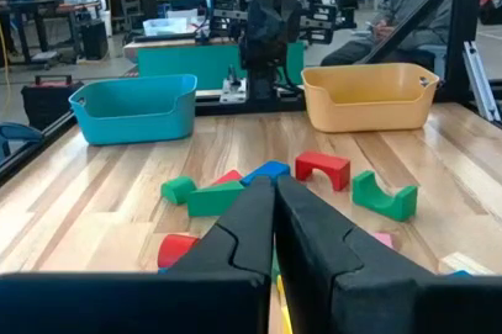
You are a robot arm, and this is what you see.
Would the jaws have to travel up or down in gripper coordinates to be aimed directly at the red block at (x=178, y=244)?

down

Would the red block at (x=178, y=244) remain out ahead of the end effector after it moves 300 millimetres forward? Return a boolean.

false

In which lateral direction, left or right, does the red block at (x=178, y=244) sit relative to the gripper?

left

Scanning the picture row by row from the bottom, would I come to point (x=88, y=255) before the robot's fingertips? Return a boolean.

true

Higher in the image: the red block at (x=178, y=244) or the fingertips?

the fingertips

